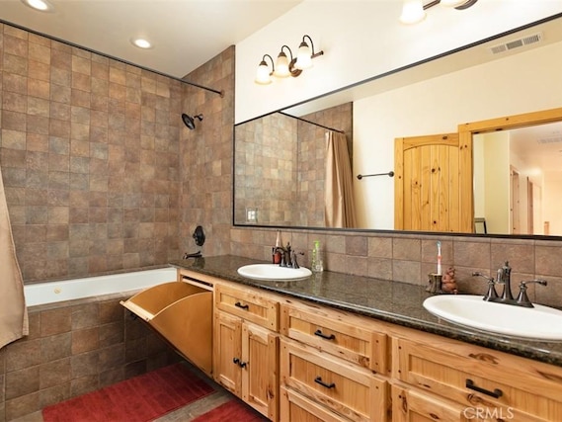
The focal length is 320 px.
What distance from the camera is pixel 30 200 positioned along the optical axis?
8.69 ft

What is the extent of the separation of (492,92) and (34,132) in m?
3.27

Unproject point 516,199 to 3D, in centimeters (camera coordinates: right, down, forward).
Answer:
(103, -5, 138)

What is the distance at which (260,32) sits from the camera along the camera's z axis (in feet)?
8.59

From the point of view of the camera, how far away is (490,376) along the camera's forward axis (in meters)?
0.94

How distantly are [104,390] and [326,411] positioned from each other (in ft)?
5.61

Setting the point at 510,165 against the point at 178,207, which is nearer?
the point at 510,165

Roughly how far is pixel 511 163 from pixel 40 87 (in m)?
3.44

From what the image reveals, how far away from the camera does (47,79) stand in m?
2.74

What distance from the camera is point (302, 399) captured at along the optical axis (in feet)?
4.89

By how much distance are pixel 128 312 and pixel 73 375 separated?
491 millimetres

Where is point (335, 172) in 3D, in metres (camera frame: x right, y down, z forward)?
(0.36, -0.26, 2.09)

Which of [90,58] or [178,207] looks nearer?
[90,58]

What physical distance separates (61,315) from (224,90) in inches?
87.2

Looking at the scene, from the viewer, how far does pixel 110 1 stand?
2270mm

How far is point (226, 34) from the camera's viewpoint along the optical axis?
269 cm

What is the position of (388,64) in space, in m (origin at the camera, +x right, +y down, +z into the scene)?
(0.62, -0.84, 1.80)

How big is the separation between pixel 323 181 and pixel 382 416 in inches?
54.4

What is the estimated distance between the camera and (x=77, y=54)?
289 centimetres

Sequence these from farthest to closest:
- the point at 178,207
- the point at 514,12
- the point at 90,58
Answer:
the point at 178,207
the point at 90,58
the point at 514,12

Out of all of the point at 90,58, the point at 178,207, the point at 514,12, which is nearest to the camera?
the point at 514,12

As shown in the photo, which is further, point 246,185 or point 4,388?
point 246,185

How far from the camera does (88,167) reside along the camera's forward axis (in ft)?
9.68
